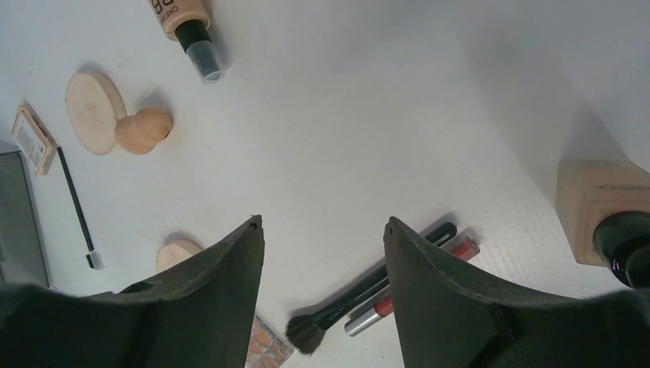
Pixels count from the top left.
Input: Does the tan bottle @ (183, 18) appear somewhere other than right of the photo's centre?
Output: yes
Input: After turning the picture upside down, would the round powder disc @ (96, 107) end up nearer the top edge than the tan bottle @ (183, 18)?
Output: yes
